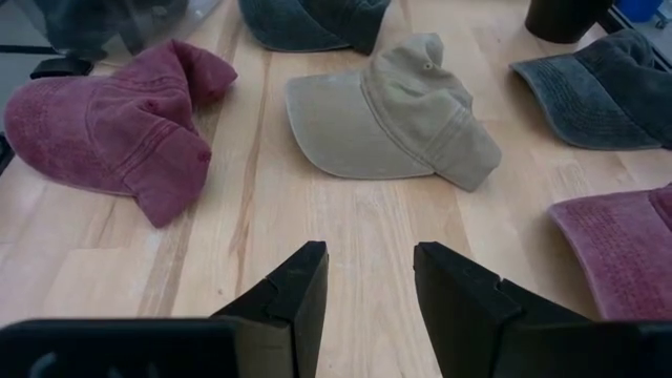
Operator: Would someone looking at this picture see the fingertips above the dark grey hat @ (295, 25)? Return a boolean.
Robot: False
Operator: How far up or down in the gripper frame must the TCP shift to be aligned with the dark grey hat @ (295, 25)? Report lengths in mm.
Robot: up: 101
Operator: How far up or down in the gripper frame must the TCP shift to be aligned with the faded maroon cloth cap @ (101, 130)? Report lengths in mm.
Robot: up: 6
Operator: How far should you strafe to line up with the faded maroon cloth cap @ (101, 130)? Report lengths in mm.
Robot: left: 201
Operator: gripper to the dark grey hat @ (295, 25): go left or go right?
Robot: left
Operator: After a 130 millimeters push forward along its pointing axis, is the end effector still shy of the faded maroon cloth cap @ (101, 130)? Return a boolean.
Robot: True
